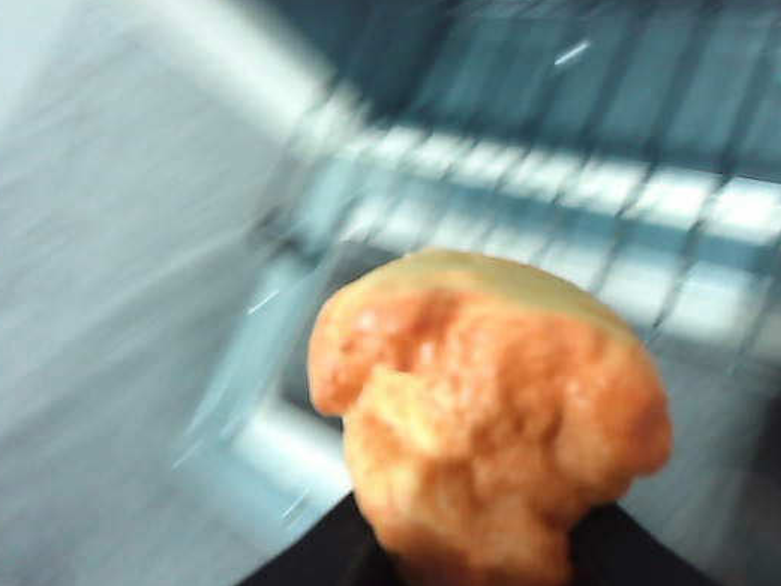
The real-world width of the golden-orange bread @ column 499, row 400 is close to 43 millimetres.
